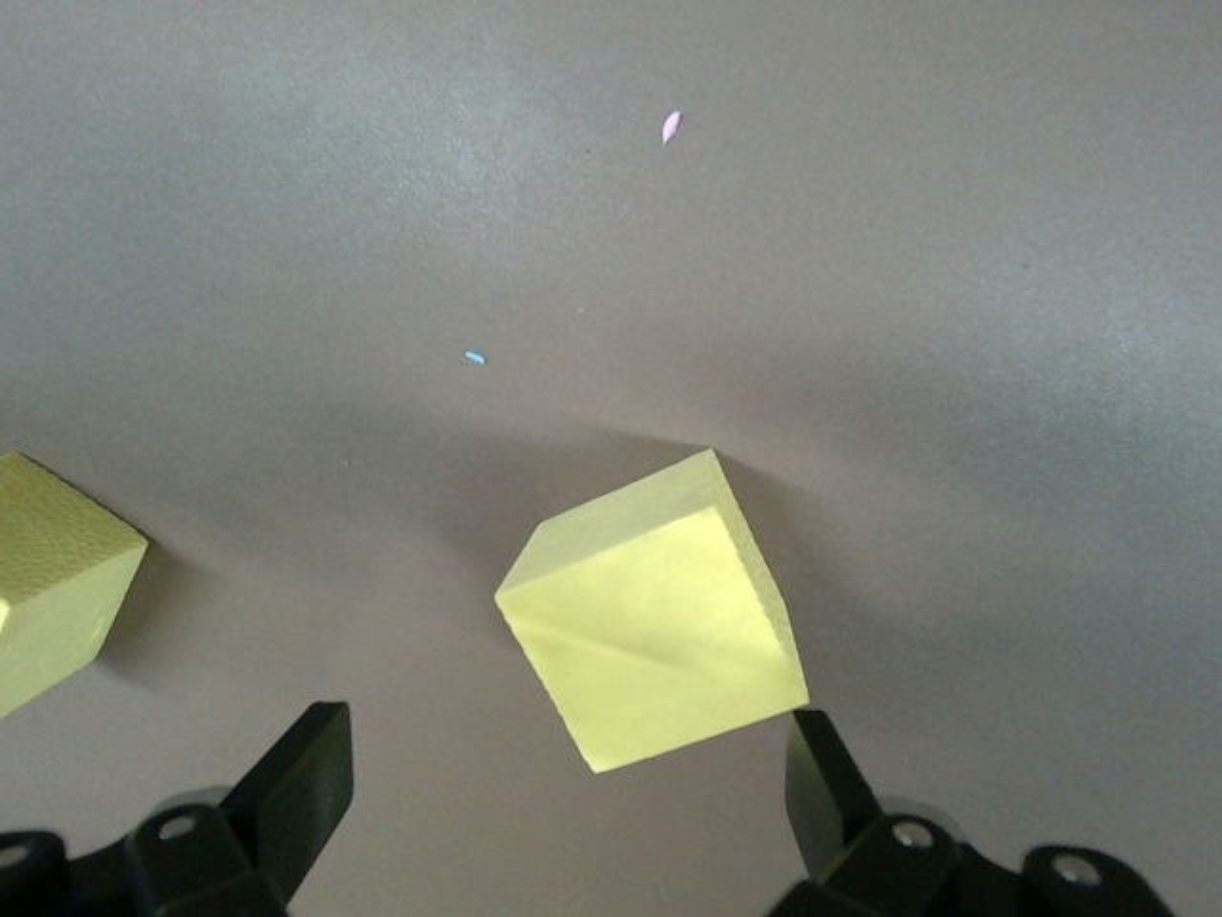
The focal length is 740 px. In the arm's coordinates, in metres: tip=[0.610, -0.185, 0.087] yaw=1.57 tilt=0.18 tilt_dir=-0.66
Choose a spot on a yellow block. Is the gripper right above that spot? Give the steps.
Yellow block: at (642, 602)
Spot straight below the gripper: (592, 669)
Gap right in the image ≈ 0.013 m
Gap up in the image ≈ 0.021 m
Image right, in the arm's axes = (cos(yaw), sin(yaw)) = (cos(1.57), sin(1.57)) = (0.001, 1.000)
Image up, in the arm's axes = (-sin(yaw), cos(yaw)) = (-1.000, 0.001)
Move = gap right × image right + gap up × image up = 0.013 × (0.001, 1.000) + 0.021 × (-1.000, 0.001) = (-0.021, 0.013) m
Target = tip + move = (0.610, -0.185) + (-0.021, 0.013) = (0.589, -0.172) m
Distance to move = √((-0.021)² + 0.013²) = 0.025 m
Lined up (within 0.02 m)? 0.025 ≥ 0.02, so no
